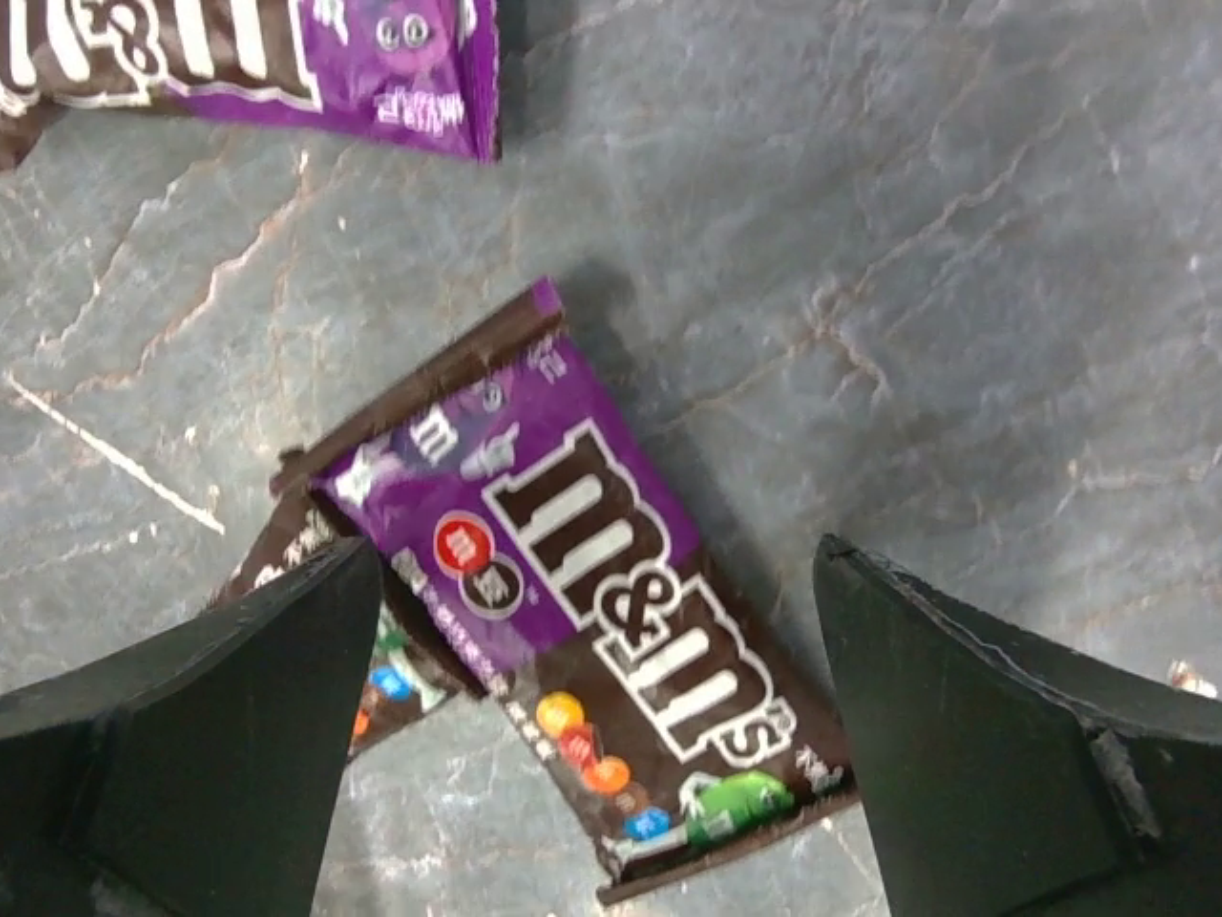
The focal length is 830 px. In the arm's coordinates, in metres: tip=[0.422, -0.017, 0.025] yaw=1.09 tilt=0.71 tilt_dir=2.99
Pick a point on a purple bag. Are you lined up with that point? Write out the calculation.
Purple bag: pixel (619, 633)
Going straight down, the gripper lands at: (594, 553)
Gap right in the image ≈ 0.005 m
Gap up in the image ≈ -0.014 m
Image right, in the arm's axes = (cos(yaw), sin(yaw)) = (cos(1.09), sin(1.09)) = (0.462, 0.887)
Image up, in the arm's axes = (-sin(yaw), cos(yaw)) = (-0.887, 0.462)
Move = gap right × image right + gap up × image up = 0.005 × (0.462, 0.887) + (-0.014) × (-0.887, 0.462) = (0.015, -0.002) m
Goal = tip + move = (0.422, -0.017) + (0.015, -0.002) = (0.437, -0.019) m
Length of the move = √(0.015² + (-0.002)²) = 0.015 m
Lined up (within 0.02 m)? 0.015 < 0.02, so yes
